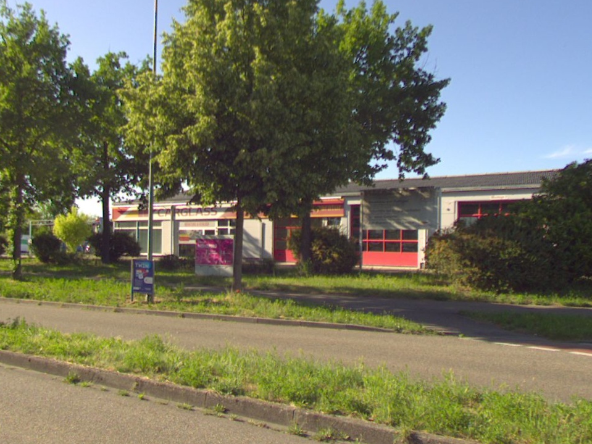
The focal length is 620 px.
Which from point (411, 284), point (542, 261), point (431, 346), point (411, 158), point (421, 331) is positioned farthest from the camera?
point (411, 158)

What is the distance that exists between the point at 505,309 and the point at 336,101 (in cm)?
741

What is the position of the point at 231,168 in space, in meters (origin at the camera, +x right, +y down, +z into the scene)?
(-1.54, -1.21, 14.42)

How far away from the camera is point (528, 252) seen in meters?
19.7

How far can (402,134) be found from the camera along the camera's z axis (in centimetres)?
2233

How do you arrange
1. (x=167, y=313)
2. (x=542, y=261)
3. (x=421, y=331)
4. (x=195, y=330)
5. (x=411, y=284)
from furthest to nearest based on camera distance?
(x=411, y=284) → (x=542, y=261) → (x=167, y=313) → (x=421, y=331) → (x=195, y=330)

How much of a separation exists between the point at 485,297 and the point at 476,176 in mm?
22124

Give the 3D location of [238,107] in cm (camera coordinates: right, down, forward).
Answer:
(-129, -247, 1367)

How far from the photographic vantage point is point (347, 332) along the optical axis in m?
13.3

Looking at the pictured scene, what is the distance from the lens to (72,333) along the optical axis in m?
11.2

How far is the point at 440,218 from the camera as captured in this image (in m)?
23.9

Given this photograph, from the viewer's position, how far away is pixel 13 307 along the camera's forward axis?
16.4m

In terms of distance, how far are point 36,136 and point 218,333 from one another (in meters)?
15.1

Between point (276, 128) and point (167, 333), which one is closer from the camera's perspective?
point (167, 333)

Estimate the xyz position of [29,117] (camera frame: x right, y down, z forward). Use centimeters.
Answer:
(-885, -341, 1956)

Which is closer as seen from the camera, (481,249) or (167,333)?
(167,333)

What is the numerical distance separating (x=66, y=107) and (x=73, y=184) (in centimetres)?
881

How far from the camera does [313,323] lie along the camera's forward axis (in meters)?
13.6

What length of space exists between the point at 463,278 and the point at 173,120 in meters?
10.5

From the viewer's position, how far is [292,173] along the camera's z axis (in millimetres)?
14143

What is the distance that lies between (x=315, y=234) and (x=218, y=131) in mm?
10836

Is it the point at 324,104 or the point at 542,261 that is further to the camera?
the point at 542,261

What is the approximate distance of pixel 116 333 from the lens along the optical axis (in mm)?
11542
